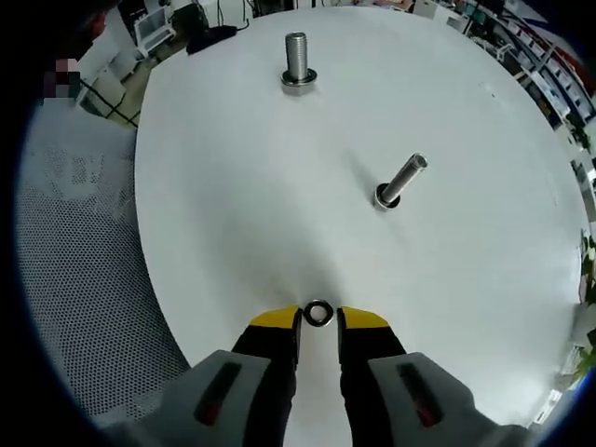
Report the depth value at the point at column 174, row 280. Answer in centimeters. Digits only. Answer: 12.9
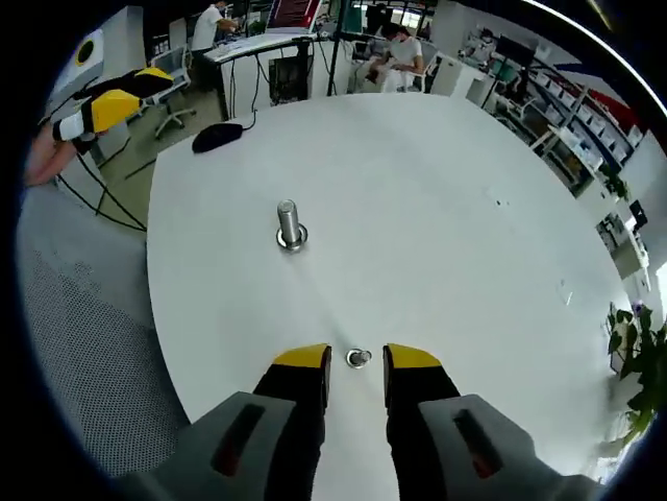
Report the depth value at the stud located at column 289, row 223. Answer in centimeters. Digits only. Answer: 21.7
